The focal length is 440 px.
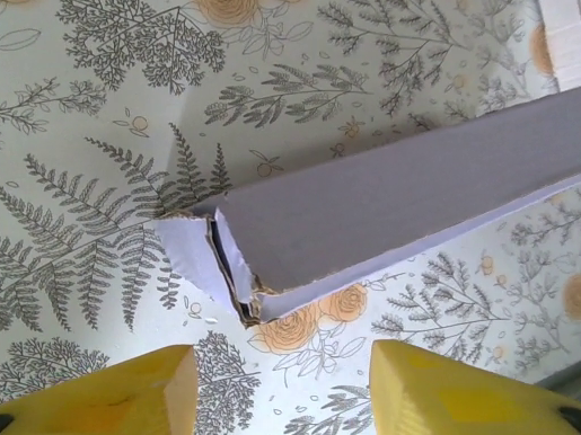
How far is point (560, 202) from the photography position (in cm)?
35.7

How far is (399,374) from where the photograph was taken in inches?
2.97

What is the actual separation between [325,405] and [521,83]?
0.275 meters

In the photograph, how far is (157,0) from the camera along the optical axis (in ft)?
0.750

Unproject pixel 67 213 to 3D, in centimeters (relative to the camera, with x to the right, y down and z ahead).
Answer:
(-11.2, -0.2, 21.6)

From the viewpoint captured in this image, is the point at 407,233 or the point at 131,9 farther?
the point at 131,9

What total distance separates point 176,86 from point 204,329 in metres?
0.136

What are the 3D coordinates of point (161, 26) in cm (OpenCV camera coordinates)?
(-6.9, -10.3, 23.0)

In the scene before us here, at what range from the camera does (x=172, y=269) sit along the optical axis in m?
0.238

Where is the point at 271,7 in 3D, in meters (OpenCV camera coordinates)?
(-0.011, -0.124, 0.254)

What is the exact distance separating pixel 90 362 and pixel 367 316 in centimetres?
16.6

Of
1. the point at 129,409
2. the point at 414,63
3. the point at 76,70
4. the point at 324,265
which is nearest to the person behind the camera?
the point at 129,409

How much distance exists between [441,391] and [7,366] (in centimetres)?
21.7

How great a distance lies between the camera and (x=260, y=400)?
10.32 inches

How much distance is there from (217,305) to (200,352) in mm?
27

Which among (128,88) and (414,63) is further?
(414,63)

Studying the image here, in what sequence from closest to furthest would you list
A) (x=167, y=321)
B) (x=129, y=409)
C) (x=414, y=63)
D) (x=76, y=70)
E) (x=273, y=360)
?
(x=129, y=409) → (x=76, y=70) → (x=167, y=321) → (x=273, y=360) → (x=414, y=63)

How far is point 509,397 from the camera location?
6.9 centimetres

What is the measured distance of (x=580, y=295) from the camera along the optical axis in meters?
0.371

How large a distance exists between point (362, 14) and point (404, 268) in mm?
169

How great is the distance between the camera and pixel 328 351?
0.279 meters

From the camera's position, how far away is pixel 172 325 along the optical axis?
240 millimetres
